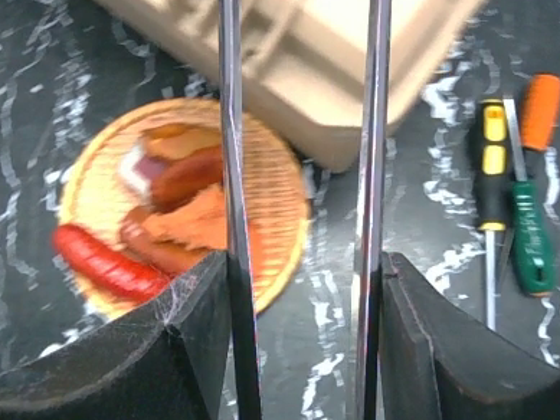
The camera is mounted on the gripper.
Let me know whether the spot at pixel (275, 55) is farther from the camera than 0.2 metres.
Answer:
Yep
